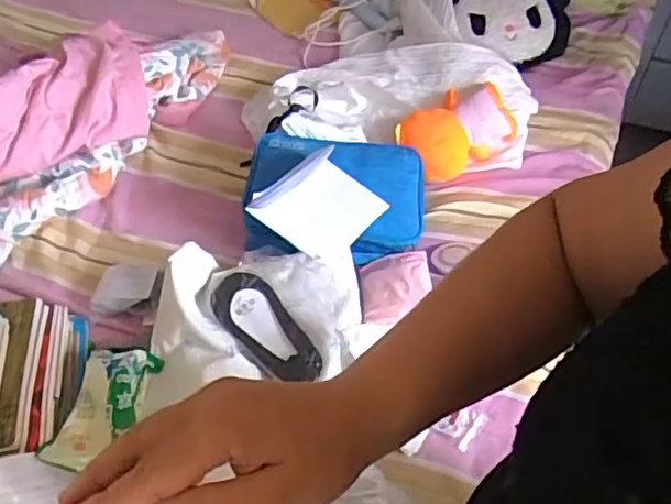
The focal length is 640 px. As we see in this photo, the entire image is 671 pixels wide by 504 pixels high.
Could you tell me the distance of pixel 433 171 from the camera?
1.07m

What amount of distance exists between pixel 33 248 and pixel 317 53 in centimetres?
65.3

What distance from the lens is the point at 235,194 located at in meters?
1.08

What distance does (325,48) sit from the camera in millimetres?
1295

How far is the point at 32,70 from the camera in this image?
3.586 ft

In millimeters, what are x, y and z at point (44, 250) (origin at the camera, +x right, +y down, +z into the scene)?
(-485, -3, 1066)

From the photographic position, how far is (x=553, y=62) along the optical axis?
1226 mm

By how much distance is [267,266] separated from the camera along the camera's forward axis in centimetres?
91.9

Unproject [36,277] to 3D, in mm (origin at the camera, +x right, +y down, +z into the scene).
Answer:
(-470, 41, 1005)

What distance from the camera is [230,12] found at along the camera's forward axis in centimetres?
137.4

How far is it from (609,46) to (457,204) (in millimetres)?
517

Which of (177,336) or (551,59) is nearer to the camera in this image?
(177,336)

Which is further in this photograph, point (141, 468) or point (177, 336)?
point (177, 336)

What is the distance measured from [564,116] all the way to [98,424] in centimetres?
93.3

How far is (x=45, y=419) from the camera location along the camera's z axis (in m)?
0.82

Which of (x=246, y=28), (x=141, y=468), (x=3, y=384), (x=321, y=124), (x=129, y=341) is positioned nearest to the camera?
(x=141, y=468)

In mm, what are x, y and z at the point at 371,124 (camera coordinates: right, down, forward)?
(64, -226, 1138)

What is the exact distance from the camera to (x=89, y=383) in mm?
840

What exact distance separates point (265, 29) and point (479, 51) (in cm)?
45.5

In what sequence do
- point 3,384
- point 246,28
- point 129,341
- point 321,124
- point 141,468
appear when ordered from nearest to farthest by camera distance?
point 141,468 < point 3,384 < point 129,341 < point 321,124 < point 246,28

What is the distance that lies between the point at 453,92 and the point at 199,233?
0.49 m

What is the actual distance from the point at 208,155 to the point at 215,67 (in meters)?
0.24

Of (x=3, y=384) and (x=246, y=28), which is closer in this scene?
(x=3, y=384)
